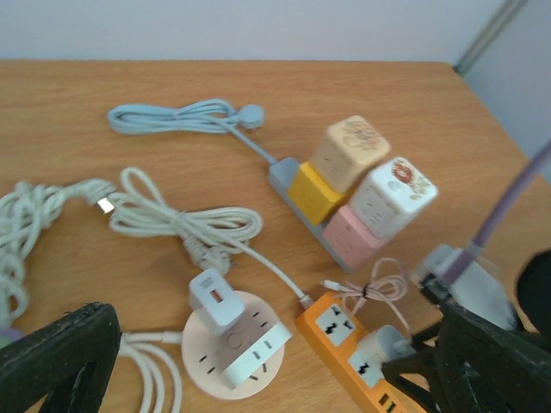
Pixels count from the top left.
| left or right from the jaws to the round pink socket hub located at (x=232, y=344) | left |
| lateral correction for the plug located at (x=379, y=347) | right |
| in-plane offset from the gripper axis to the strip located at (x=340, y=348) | right: 6.6 centimeters / down: 21.1 centimeters |
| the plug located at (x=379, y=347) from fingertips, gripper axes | right: 9.8 centimeters / down: 19.0 centimeters / forward: 15.9 centimeters |
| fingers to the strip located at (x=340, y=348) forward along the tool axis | 17.4 centimeters |
